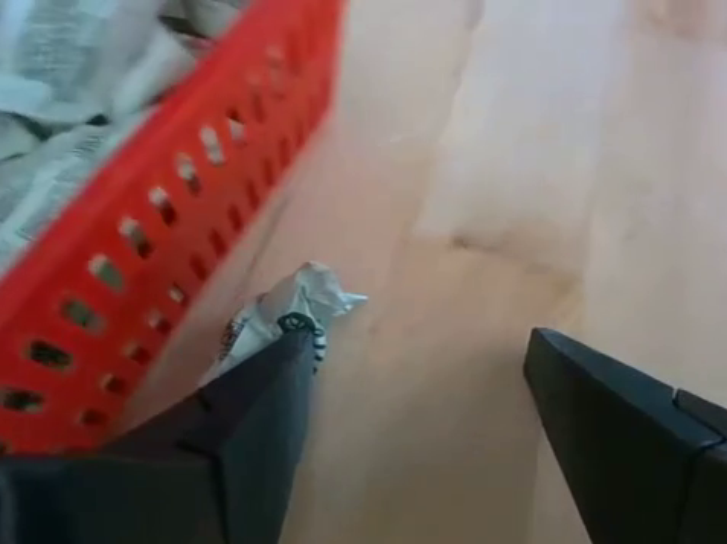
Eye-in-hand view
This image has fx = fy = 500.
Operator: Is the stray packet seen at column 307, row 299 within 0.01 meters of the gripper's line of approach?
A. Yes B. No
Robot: B
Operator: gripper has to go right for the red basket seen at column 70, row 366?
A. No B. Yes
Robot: A
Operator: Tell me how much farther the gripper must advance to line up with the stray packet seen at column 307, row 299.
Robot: 0.9 centimeters
